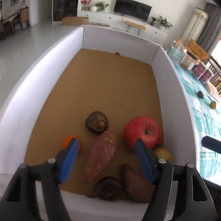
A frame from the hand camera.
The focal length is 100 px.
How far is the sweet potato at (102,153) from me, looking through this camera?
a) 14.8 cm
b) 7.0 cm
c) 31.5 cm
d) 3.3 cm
a

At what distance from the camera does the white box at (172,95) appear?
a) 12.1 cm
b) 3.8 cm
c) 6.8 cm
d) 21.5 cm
d

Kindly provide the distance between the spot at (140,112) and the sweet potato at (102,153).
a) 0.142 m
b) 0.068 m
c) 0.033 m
a

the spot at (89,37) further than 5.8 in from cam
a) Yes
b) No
a

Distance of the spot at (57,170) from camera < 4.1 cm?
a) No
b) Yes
a

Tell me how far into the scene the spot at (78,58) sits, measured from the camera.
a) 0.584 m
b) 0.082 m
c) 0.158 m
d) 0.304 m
d

